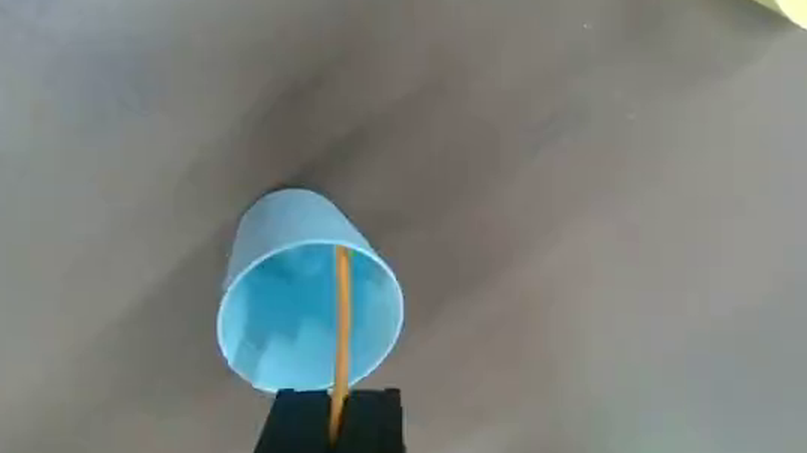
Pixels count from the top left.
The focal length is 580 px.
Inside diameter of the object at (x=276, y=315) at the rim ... 7.0 centimetres
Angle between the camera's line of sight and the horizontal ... 59 degrees
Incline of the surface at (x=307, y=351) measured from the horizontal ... 85 degrees
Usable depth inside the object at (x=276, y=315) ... 7.7 centimetres
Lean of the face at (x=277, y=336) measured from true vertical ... 8 degrees
